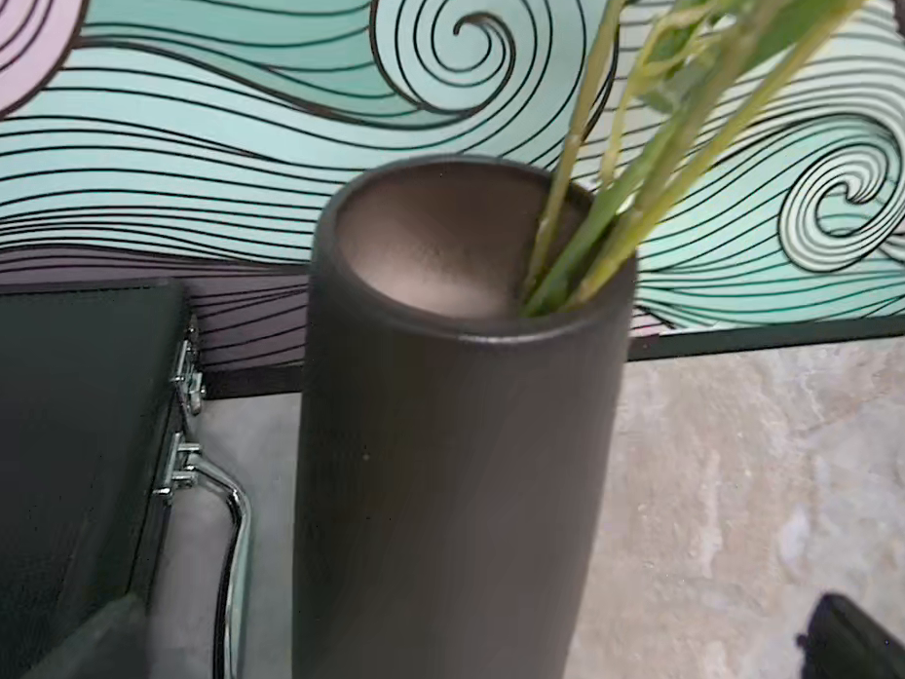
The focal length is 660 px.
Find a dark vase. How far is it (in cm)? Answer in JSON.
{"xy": [458, 411], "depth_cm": 13.3}
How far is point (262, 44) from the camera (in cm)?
32.6
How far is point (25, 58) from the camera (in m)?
0.307
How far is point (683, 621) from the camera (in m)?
0.307
